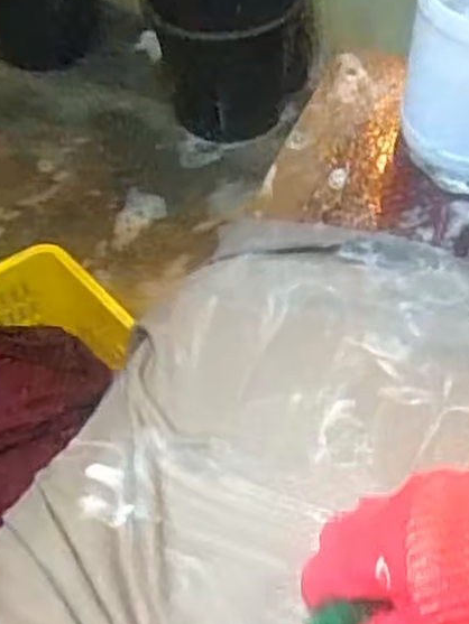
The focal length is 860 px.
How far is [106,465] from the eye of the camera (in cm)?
63.6

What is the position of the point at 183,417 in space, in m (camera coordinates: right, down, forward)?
(-0.038, 0.080, 0.654)

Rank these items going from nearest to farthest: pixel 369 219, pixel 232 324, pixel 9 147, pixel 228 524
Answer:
pixel 228 524 → pixel 232 324 → pixel 369 219 → pixel 9 147

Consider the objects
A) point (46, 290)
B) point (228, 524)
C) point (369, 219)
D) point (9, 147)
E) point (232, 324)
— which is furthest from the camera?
point (9, 147)

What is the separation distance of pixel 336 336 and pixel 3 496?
22.22 inches

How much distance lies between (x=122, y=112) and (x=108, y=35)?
0.221 m

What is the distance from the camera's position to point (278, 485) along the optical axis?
2.049 feet

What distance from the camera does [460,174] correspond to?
0.792m

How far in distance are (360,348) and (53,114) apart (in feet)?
4.473

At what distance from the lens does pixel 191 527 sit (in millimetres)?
605

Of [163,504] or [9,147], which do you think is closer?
[163,504]

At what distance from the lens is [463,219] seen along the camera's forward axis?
0.780m

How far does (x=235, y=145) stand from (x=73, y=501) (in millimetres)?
1283

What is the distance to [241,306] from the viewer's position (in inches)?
28.22

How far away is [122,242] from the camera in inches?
64.93

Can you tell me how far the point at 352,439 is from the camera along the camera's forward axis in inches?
25.31

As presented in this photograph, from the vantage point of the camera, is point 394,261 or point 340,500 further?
point 394,261

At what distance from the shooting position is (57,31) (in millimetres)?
1957

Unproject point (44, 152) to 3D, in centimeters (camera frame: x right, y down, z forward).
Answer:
(-38.6, -32.3, 181.4)

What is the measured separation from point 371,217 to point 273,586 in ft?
1.171

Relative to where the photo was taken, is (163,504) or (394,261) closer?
(163,504)

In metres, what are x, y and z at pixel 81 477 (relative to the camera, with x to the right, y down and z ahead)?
(-0.111, 0.121, 0.630)

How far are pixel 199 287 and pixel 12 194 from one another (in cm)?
110.2
